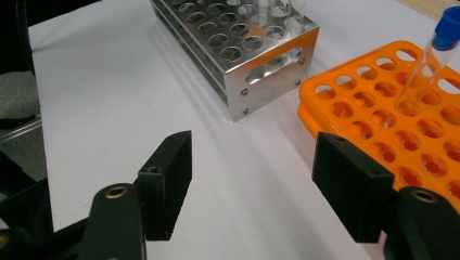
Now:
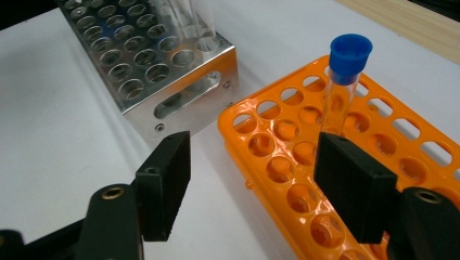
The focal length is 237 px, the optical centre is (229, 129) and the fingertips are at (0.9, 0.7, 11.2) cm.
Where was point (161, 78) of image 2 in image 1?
[257, 47]
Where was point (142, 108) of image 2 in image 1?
[239, 71]
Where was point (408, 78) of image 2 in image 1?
out of view
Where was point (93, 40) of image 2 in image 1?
[189, 14]
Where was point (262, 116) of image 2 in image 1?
[340, 87]
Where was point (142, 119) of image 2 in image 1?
[236, 82]
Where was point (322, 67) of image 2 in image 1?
[394, 50]
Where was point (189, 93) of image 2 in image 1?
[270, 65]
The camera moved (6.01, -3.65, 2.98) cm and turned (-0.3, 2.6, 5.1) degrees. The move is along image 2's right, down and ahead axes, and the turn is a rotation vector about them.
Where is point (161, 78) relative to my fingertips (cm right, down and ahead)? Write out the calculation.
Match in image 1: (257, 47)
Lens distortion: small
Without the rotation = (257, 47) rotated by (0.3, -2.6, -5.1) degrees = (239, 44)
Disparity in x = 239 − 161 = 78 px
Pixels from centre = 239 − 229 = 10 px
Depth = (focal length × move right − pixels from centre × move ahead) ÷ disparity = (237 × 6.01 − 10 × 2.98) ÷ 78 = (1424.37 − 29.8) ÷ 78 = 1394.57 ÷ 78 = 17.9 cm
Right of the camera = (x − centre x) × depth ÷ focal length = (161 − 229) × 17.9 ÷ 237 = -5.1 cm
Down from the camera = (y − centre y) × depth ÷ focal length = (78 − 129) × 17.9 ÷ 237 = -3.9 cm
From the fingertips = (right, down, depth) − fingertips = (-5.1, -3.9, 17.9) − (0.9, 0.7, 11.2) = (-6.0, -4.6, 6.7) cm
Between the fingers? no
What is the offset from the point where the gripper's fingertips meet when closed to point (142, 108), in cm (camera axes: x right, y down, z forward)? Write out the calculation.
Match in image 1: (239, 71)
Lens distortion: small
Without the rotation = (239, 71) rotated by (0.3, -2.6, -5.1) degrees = (223, 70)
Disparity in x = 223 − 142 = 81 px
Pixels from centre = 223 − 229 = -6 px
Depth = (focal length × move right − pixels from centre × move ahead) ÷ disparity = (237 × 6.01 − (-6) × 2.98) ÷ 81 = (1424.37 − (-17.88)) ÷ 81 = 1442.25 ÷ 81 = 17.8 cm
Right of the camera = (x − centre x) × depth ÷ focal length = (142 − 229) × 17.8 ÷ 237 = -6.5 cm
Down from the camera = (y − centre y) × depth ÷ focal length = (108 − 129) × 17.8 ÷ 237 = -1.6 cm
From the fingertips = (right, down, depth) − fingertips = (-6.5, -1.6, 17.8) − (0.9, 0.7, 11.2) = (-7.4, -2.3, 6.6) cm
Between the fingers? no
